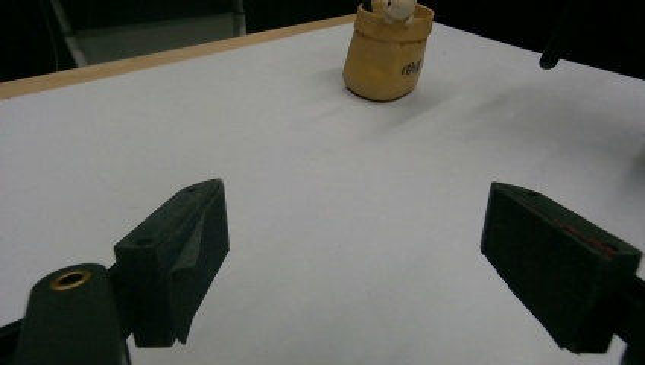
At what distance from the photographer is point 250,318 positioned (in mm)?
159

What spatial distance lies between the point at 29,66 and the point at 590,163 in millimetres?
1804

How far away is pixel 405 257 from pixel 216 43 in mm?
434

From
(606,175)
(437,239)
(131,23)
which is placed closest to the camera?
(437,239)

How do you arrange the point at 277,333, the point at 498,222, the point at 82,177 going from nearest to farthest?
the point at 498,222 → the point at 277,333 → the point at 82,177

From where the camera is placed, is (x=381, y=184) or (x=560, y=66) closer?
(x=381, y=184)

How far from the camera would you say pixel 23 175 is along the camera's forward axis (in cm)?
22.4

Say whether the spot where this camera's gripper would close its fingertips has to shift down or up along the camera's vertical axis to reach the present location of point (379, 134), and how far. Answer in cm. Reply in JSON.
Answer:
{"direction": "up", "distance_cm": 5.0}

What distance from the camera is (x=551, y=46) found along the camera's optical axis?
231mm

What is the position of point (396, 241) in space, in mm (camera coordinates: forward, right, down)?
(201, 45, 35)

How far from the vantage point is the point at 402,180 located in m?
0.246

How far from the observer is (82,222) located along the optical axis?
0.645 ft

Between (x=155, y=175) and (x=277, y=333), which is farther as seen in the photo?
(x=155, y=175)

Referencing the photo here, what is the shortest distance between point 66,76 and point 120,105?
144mm

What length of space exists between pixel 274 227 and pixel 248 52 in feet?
0.998

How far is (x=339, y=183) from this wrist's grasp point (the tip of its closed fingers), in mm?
125

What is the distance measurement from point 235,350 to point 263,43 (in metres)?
0.412

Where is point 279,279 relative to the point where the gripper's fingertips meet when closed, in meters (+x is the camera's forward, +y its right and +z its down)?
(0.062, -0.033, 0.044)

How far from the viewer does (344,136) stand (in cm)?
28.6

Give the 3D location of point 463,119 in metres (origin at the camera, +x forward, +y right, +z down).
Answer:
(0.321, 0.137, -0.062)

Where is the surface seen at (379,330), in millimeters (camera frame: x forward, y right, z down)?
(158, 27, 71)

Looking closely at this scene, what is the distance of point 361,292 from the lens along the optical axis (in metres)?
0.173

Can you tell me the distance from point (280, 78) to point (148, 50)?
1.495 metres

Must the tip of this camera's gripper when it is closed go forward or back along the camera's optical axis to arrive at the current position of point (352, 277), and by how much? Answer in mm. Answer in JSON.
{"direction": "forward", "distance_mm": 66}

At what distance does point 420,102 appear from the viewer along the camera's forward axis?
342mm

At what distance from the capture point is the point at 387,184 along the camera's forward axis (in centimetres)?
24.1

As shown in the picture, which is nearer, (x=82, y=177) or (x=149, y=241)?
(x=149, y=241)
